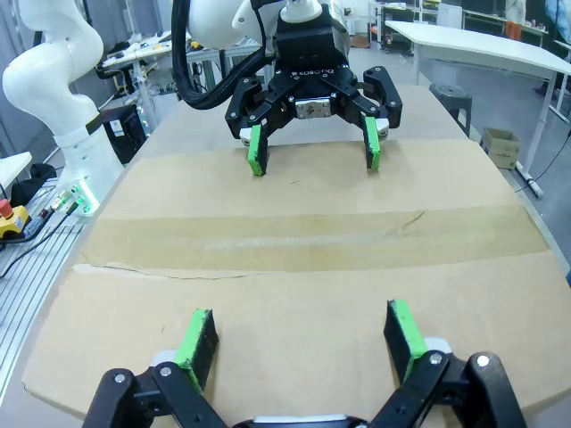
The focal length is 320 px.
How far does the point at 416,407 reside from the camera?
0.246 feet

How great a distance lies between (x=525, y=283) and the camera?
14.7 centimetres

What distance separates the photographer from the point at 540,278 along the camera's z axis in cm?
14.7

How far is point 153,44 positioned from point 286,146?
2128mm

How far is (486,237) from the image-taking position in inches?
7.81

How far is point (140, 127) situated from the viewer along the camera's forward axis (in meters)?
1.90

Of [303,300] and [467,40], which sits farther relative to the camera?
[467,40]

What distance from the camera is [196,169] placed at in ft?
0.95

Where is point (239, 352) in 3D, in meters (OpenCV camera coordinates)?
(-0.022, 0.061, 0.140)

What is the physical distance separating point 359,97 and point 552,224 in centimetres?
188.6

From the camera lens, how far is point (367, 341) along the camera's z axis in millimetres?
138

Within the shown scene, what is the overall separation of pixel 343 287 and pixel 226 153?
0.629ft

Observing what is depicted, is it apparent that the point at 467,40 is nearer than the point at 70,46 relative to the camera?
No

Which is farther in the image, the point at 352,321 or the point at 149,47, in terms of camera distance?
the point at 149,47

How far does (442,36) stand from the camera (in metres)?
1.23

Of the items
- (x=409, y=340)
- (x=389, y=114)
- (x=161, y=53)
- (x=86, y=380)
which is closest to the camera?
(x=409, y=340)

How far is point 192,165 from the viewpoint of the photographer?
295 mm

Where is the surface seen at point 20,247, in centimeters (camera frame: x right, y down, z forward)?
(-63.6, 6.2, 58.6)

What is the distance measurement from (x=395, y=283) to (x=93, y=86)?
4171 millimetres

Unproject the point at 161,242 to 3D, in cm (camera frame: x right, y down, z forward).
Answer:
(-7.9, 1.4, 19.5)

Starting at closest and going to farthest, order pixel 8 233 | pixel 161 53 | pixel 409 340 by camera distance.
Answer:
pixel 409 340 < pixel 8 233 < pixel 161 53

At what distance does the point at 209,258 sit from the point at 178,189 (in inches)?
4.40

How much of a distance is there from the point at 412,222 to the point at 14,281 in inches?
29.53
